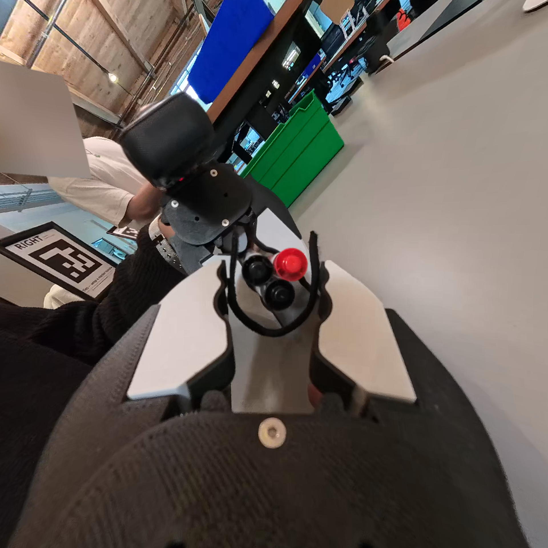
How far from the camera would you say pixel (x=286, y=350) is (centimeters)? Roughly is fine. 21 centimeters, roughly.
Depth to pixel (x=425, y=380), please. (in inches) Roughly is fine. 3 inches from the camera.
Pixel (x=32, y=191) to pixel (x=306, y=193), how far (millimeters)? ~5043 millimeters
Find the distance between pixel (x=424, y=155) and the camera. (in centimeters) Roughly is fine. That's 22 centimeters.
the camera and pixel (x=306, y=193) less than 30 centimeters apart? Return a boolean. False
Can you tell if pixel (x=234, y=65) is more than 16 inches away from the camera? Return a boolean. True
